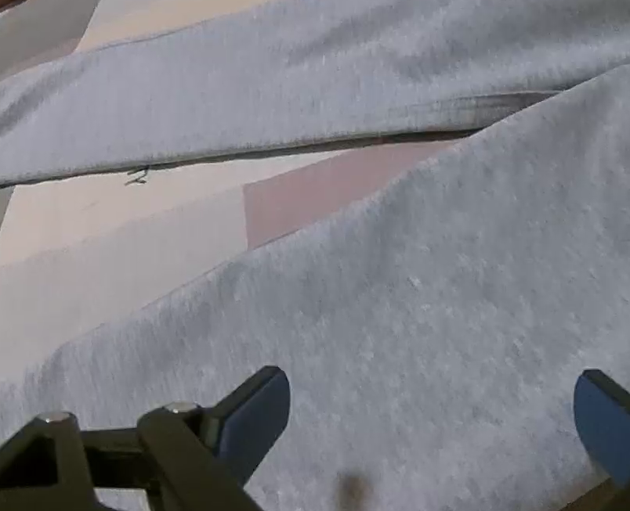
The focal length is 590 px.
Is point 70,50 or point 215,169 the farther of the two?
point 70,50

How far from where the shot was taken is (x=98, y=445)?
9.0cm

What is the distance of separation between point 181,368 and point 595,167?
19.7 cm

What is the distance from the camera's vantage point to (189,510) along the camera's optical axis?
7.1 cm

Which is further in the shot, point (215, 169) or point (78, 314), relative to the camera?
point (215, 169)

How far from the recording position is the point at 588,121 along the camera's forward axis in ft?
0.776

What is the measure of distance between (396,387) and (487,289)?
53 mm

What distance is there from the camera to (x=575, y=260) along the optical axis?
0.215 m

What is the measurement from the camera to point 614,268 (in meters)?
0.209

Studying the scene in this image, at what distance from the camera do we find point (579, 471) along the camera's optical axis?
0.491 feet

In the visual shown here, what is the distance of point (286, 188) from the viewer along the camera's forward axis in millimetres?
305

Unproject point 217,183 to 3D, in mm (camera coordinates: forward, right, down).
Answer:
(326, -56, -40)

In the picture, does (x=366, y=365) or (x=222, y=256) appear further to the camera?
(x=222, y=256)

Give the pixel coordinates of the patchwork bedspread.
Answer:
[321, 199]

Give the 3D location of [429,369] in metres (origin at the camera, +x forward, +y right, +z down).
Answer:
(0.210, 0.042, 0.042)

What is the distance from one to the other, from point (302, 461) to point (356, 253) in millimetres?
87

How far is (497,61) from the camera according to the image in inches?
12.21

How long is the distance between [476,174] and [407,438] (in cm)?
11.5
